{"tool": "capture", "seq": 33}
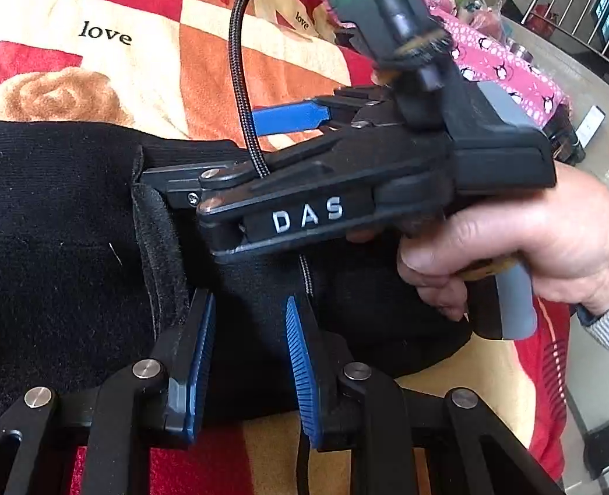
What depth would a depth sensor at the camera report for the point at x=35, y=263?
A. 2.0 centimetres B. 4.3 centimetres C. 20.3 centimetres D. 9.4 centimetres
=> D
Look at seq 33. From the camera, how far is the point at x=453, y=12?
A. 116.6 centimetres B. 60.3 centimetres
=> A
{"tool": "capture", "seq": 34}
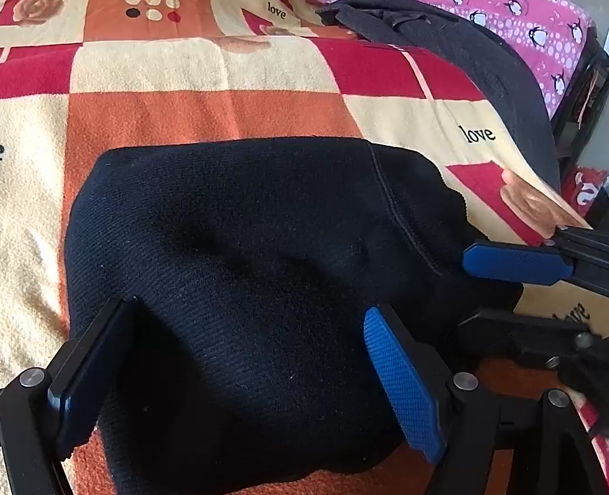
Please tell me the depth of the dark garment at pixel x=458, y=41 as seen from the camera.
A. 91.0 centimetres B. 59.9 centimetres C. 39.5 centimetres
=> B
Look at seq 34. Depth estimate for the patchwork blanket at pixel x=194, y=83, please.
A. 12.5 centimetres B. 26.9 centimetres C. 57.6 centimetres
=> B
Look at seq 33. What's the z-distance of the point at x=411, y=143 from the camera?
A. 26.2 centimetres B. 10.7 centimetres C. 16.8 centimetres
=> B
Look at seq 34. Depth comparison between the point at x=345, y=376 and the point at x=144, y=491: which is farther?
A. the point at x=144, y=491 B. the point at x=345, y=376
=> B
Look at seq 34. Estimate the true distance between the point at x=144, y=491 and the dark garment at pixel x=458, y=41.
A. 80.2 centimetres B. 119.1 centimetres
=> A
